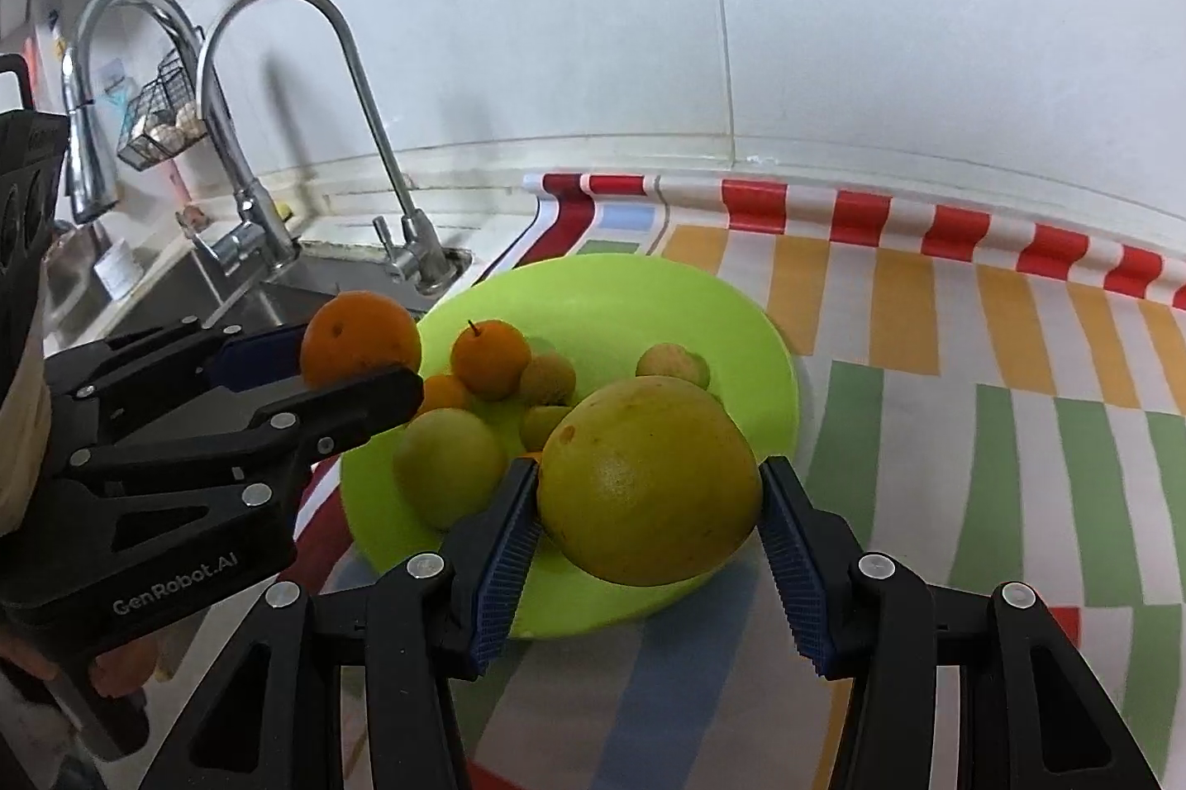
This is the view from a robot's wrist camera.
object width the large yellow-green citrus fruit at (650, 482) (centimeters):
4.5
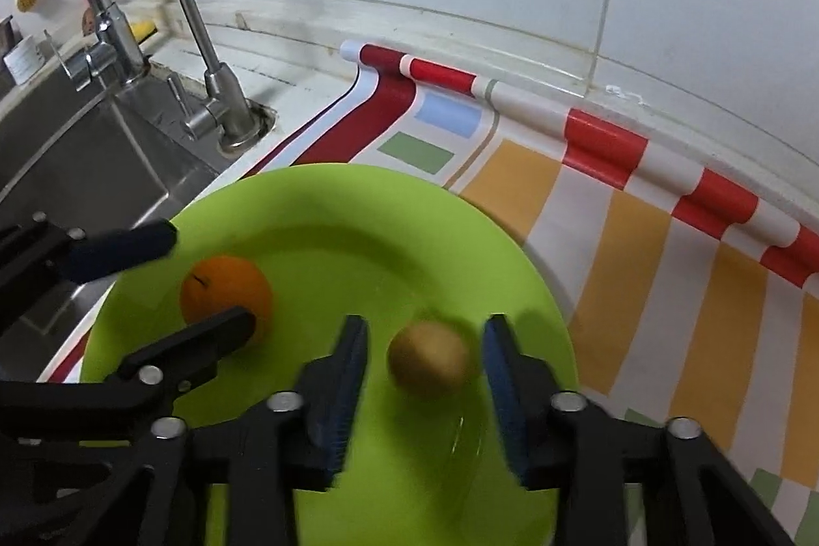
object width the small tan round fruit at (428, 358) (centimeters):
2.9
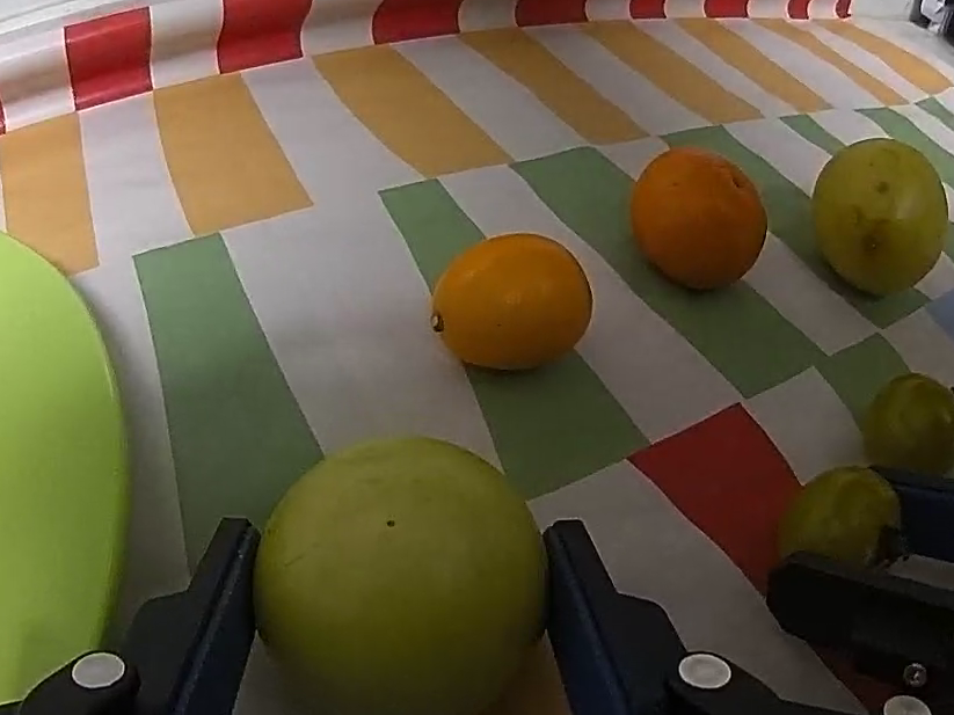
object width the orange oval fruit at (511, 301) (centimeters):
3.9
